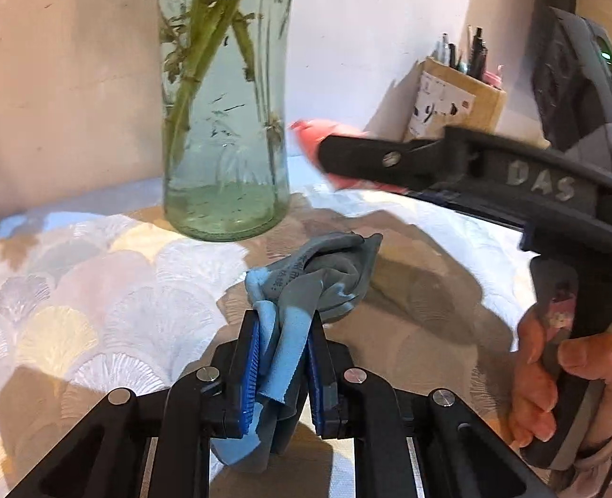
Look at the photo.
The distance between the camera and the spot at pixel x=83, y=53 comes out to 0.124 meters.
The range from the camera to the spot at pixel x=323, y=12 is 0.181 meters.
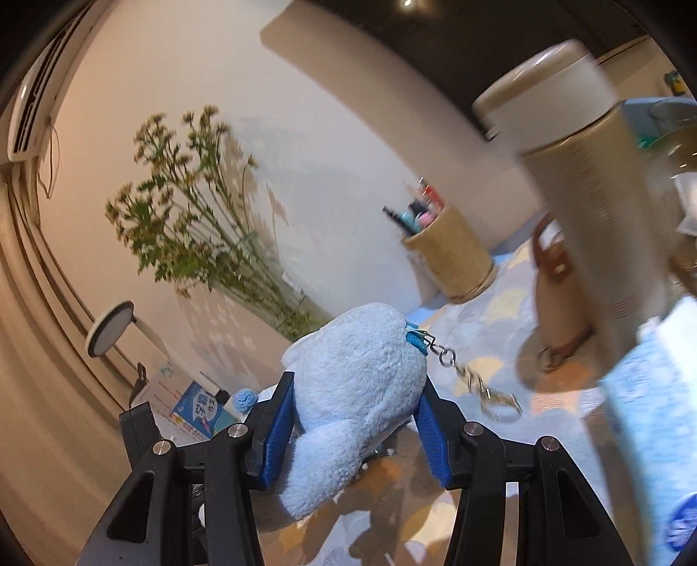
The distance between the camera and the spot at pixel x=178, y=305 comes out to 0.536 meters.
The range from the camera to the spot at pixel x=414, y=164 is 0.349 meters.
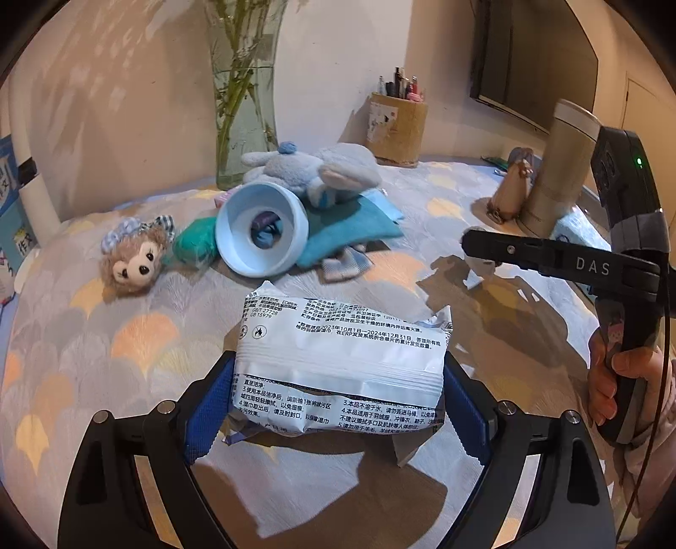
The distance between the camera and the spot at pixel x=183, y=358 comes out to 0.131 meters.
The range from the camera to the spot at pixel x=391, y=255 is 0.213 meters.
